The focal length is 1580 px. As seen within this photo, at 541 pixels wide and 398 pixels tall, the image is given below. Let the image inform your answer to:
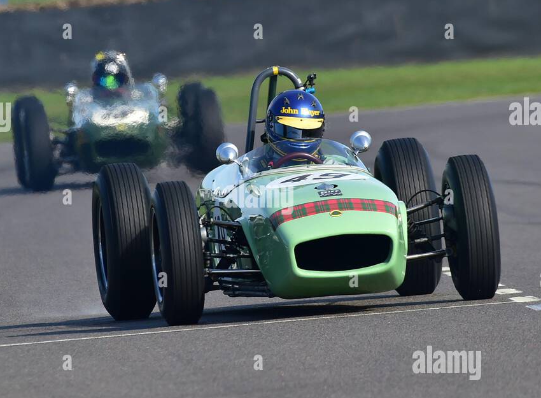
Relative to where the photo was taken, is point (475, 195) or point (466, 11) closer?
point (475, 195)

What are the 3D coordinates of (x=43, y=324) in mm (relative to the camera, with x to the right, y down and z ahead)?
(-1498, 828, 10398)

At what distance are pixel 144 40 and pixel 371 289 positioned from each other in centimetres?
1674

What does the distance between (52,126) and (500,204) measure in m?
5.44

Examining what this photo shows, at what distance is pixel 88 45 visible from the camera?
2514cm

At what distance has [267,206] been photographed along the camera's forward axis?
30.9ft

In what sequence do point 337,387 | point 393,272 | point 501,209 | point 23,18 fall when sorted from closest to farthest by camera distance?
point 337,387
point 393,272
point 501,209
point 23,18

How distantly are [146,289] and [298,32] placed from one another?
16.0 metres

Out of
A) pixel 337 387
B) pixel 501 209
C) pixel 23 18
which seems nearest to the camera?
pixel 337 387

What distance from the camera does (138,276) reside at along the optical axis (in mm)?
10283

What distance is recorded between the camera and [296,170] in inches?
397

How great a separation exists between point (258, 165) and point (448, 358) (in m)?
2.98

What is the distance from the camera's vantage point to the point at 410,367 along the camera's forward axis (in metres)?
7.84

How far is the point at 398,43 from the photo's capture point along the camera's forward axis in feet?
86.9

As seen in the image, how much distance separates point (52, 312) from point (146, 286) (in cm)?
111

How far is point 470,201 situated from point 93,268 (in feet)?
16.0

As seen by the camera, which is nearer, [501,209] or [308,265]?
[308,265]

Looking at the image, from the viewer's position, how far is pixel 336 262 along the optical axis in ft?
30.2

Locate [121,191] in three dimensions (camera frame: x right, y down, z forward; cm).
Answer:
(-97, -5, 1025)

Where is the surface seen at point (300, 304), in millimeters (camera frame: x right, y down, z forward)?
(209, 726, 10905)

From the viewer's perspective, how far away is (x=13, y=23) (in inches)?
974

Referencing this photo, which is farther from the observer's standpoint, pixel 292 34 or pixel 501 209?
pixel 292 34

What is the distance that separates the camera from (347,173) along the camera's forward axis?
9.90 m
